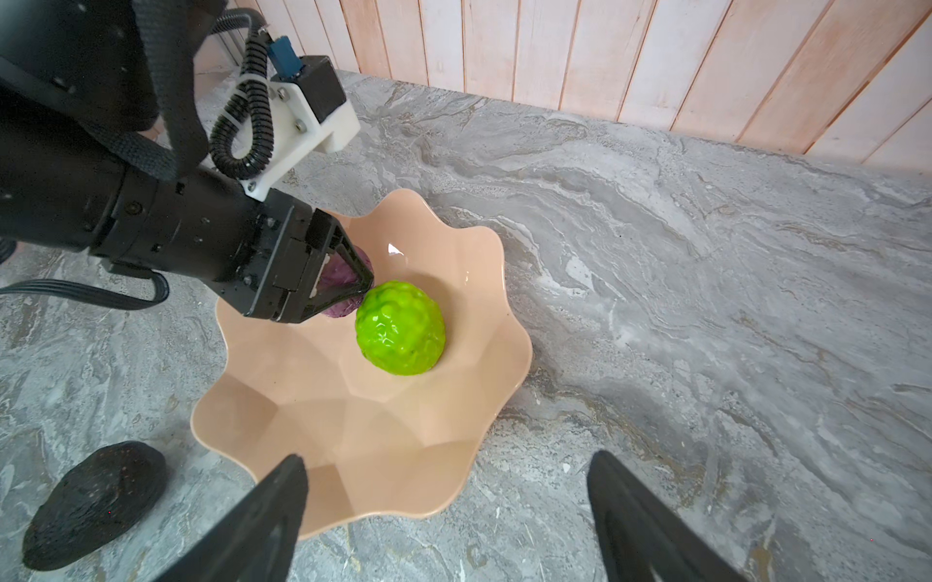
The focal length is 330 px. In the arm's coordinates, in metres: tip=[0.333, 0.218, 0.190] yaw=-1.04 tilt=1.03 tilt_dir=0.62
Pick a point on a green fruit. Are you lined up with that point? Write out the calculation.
Green fruit: at (401, 328)
Spot straight below the gripper: (468, 486)
Error right in the picture ≈ -0.045 m
Error up in the picture ≈ 0.094 m
Picture right, in the arm's axes = (cos(yaw), sin(yaw)) = (cos(-1.04), sin(-1.04)) = (0.506, -0.862)
Picture up, in the arm's axes = (-sin(yaw), cos(yaw)) = (0.862, 0.506)
Move = error right · picture right + error up · picture up = -0.045 · (0.506, -0.862) + 0.094 · (0.862, 0.506) = (0.058, 0.086) m
Target = tip + move = (0.333, 0.218) + (0.058, 0.086) = (0.391, 0.304) m
Length of the move = √(0.058² + 0.086²) = 0.104 m
Lined up (within 0.02 m)? 0.104 ≥ 0.02, so no
